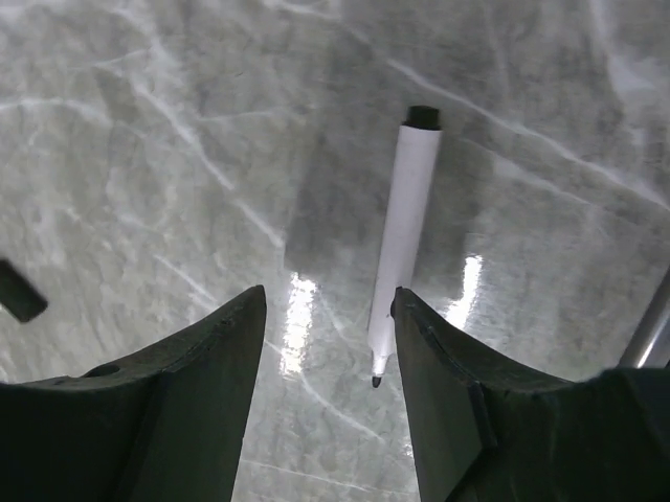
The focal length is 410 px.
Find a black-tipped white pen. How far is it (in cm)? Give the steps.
Pixel: (403, 230)
Edges: (381, 243), (416, 249)
Apparent span = √((416 - 381)² + (249 - 243)²) = 36 px
Physical span ≈ 1.3 cm
Depth = focal length × physical span / apparent span = 410 × 1.3 / 36 = 14.8 cm
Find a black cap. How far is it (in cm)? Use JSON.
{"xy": [20, 292], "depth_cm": 19.2}
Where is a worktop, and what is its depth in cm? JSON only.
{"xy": [137, 157], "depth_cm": 16.2}
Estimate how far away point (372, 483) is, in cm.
20.0
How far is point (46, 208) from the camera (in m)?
0.178
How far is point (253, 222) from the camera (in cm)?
16.3
